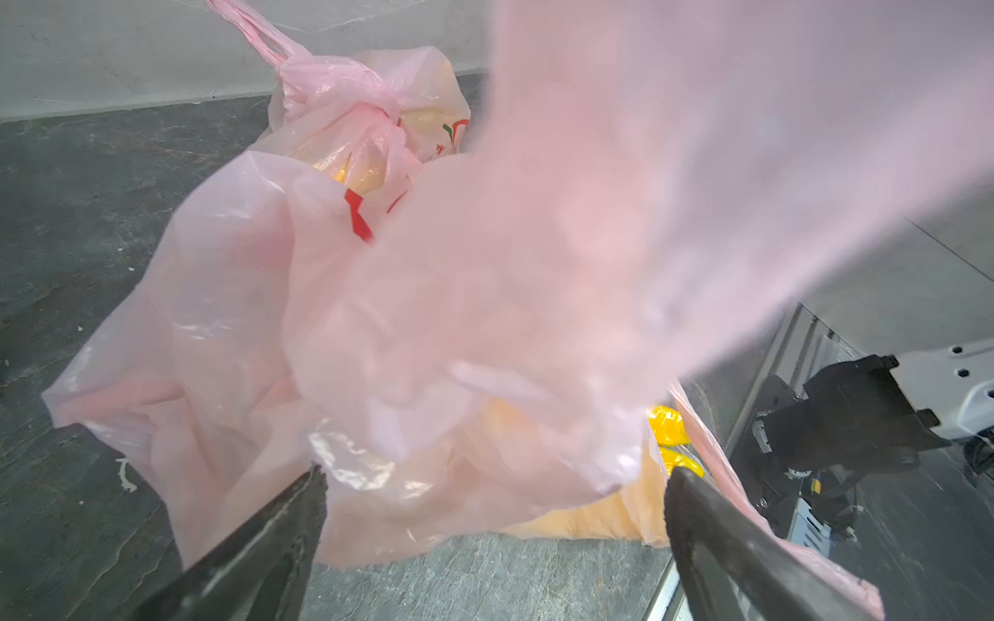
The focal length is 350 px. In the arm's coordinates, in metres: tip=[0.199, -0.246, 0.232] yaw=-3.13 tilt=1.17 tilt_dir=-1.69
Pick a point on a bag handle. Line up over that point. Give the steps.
Bag handle: at (277, 48)
Going straight down, the gripper lands at: (411, 557)
Gap right in the image ≈ -0.175 m
Gap up in the image ≈ 0.313 m
Image right, in the arm's axes = (cos(yaw), sin(yaw)) = (cos(-3.13), sin(-3.13)) = (-1.000, -0.012)
Image up, in the arm's axes = (-sin(yaw), cos(yaw)) = (0.012, -1.000)
Move = gap right * image right + gap up * image up = -0.175 * (-1.000, -0.012) + 0.313 * (0.012, -1.000) = (0.179, -0.311) m
Target = tip + move = (0.199, -0.246) + (0.179, -0.311) = (0.378, -0.557) m
Distance to move = sqrt(0.179^2 + (-0.311)^2) = 0.359 m
Already lined up (within 0.02 m)? 0.359 >= 0.02, so no
